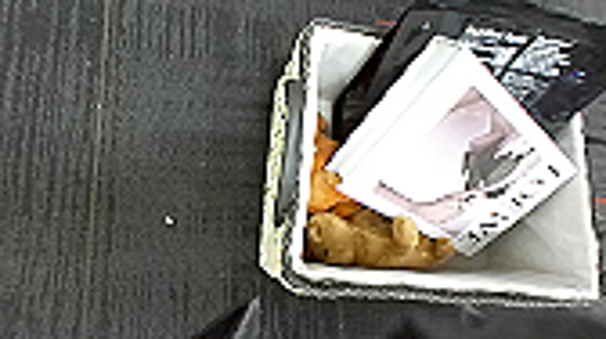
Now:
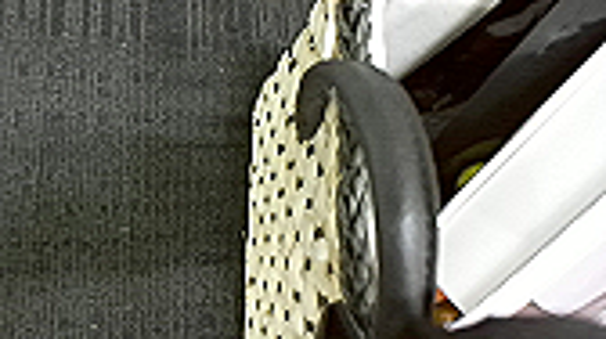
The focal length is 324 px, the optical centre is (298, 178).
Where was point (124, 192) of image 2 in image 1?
[201, 144]
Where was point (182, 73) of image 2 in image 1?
[233, 77]
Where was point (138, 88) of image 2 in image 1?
[209, 86]
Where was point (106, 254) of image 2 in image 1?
[192, 176]
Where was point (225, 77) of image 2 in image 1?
[259, 78]
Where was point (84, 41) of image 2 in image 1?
[181, 60]
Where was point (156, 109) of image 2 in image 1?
[218, 98]
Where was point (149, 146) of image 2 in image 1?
[214, 119]
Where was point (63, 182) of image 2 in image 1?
[171, 137]
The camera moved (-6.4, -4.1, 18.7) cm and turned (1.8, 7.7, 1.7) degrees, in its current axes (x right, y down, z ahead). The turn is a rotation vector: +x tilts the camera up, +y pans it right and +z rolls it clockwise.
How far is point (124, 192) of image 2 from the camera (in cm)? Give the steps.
In image 1: (201, 144)
Lens distortion: small
Without the rotation = (201, 144) rotated by (-1.8, -7.7, -1.7) degrees = (151, 156)
Shift in y = 156 − 192 = -36 px
Pixels from centre = 156 − 178 = -22 px
Depth = (focal length × move down − pixels from centre × move ahead) / shift = (324 × (-4.1) − (-22) × 18.7) / (-36) = (-1328.4 − (-411.4)) / (-36) = -917 / (-36) = 25.5 cm
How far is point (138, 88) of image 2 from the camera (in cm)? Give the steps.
In image 1: (209, 86)
Lens distortion: small
Without the rotation = (209, 86) rotated by (-1.8, -7.7, -1.7) degrees = (158, 96)
Shift in x = 158 − 138 = 20 px
Pixels from centre = 158 − 298 = -140 px
Depth = (focal length × move right − pixels from centre × move ahead) / shift = (324 × (-6.4) − (-140) × 18.7) / 20 = (-2073.6 − (-2618)) / 20 = 544.4 / 20 = 27.2 cm
